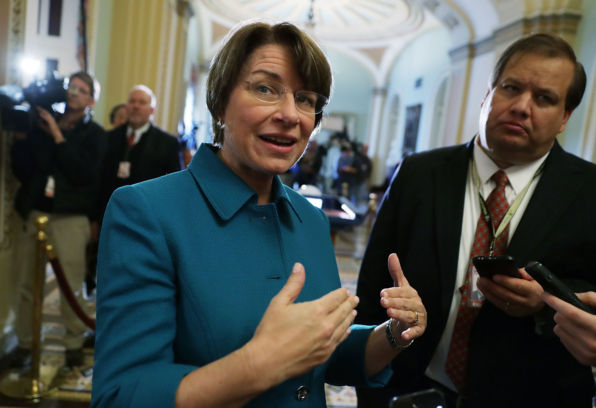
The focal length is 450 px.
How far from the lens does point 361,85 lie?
20641mm

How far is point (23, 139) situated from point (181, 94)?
775cm

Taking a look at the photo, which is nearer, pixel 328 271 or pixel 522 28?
pixel 328 271

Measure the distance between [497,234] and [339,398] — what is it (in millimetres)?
2242

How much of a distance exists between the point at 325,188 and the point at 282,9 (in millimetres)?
6377

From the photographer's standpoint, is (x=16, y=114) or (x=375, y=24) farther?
(x=375, y=24)

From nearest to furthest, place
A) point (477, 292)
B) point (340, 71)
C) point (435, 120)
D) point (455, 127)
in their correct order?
point (477, 292), point (455, 127), point (435, 120), point (340, 71)

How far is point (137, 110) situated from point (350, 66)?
17521 millimetres

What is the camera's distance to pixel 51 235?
11.4ft

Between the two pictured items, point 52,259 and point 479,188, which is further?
point 52,259

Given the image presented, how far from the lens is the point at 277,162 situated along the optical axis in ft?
4.09

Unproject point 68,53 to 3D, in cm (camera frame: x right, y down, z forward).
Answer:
(-219, -143, 431)

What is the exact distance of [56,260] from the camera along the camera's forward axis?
302 cm

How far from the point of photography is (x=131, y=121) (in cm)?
402

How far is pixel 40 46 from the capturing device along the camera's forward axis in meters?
3.68

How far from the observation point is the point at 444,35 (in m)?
13.8

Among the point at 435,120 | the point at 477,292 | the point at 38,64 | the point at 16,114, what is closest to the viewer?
the point at 477,292

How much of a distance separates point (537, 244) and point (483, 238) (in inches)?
7.4

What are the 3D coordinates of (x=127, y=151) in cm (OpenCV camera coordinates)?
(-149, -46, 396)

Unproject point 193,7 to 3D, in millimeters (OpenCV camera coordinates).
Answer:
(-2085, -3917, 9016)

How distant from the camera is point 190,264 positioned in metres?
1.07

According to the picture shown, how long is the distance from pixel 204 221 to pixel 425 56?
15474 mm

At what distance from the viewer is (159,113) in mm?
7559
